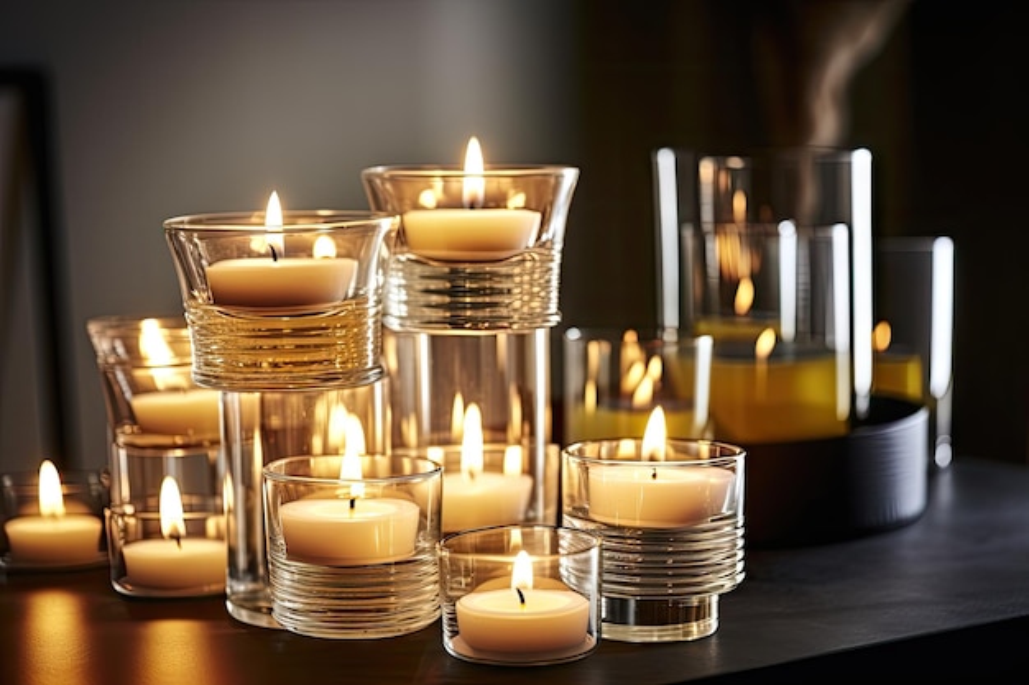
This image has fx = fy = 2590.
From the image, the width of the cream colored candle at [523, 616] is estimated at 4 cm.
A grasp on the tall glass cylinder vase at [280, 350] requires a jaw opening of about 5 cm.
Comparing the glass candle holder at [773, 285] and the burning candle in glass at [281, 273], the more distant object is the glass candle holder.
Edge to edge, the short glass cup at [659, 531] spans 5 cm.
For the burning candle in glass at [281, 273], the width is 4 cm.
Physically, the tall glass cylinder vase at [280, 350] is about 11 cm in length.
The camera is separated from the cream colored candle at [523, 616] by 69 cm.
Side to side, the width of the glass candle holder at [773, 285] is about 7 cm.
